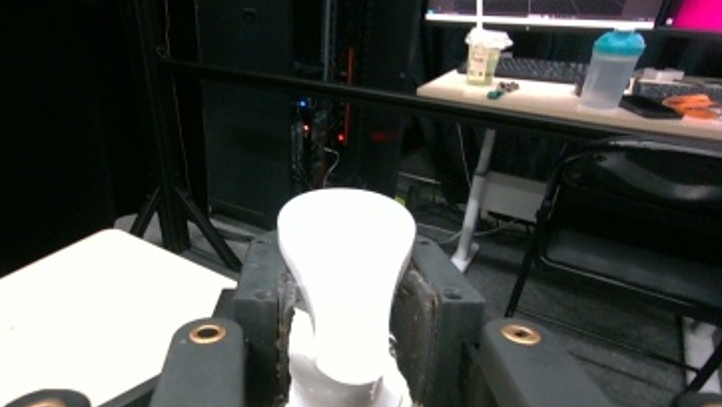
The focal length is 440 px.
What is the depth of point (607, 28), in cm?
118.5
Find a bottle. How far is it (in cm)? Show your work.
Position in the image: (619, 46)
Edge pixels: (591, 60), (629, 77)
Size in pixels = sqrt((629 - 591)^2 + (77 - 60)^2) = 42 px
Real size: about 8.4 cm
Depth = focal length * real size / size in pixels = 440 * 8.4 / 42 = 88.0 cm
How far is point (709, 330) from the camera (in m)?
1.425
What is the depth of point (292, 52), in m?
1.526
